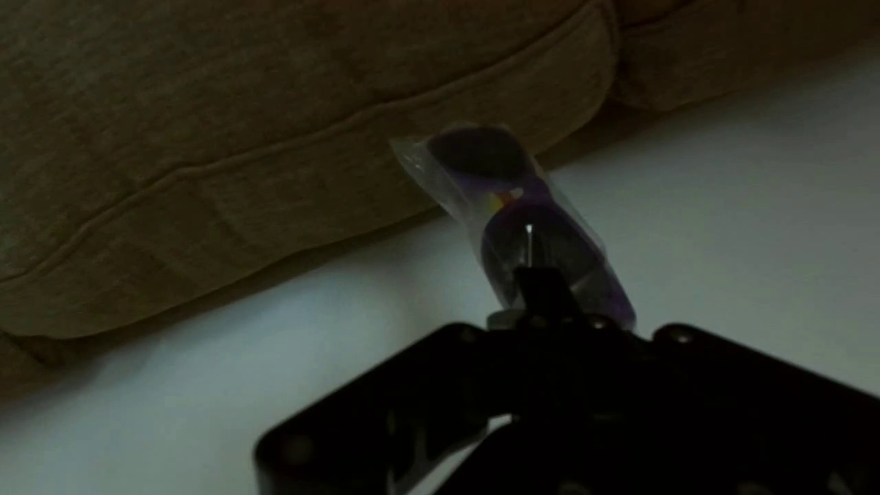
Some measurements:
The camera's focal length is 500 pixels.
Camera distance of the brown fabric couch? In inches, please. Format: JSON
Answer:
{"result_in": 13.1}
